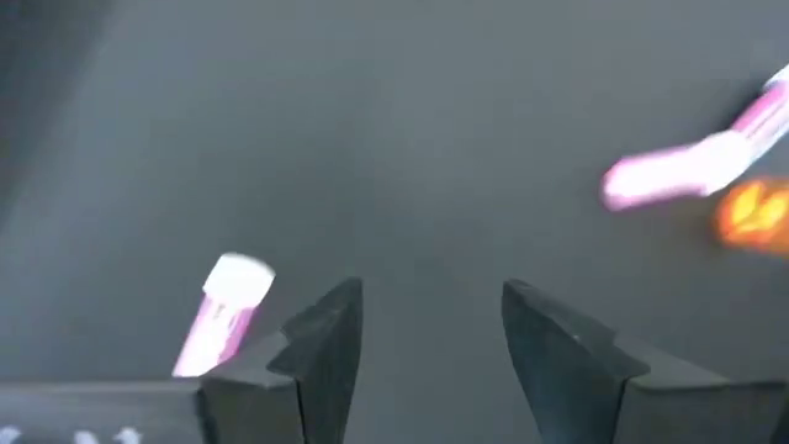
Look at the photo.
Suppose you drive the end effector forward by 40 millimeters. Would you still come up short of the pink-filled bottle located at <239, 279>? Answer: yes
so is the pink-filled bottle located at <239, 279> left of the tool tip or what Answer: yes
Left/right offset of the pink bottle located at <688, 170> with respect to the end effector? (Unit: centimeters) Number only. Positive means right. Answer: +14.9
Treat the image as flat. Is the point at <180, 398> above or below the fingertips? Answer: below
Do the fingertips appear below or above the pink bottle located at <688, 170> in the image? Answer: below
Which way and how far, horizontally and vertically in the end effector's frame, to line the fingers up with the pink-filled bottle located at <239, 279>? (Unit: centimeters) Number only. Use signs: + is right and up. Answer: [-8.7, -3.5]
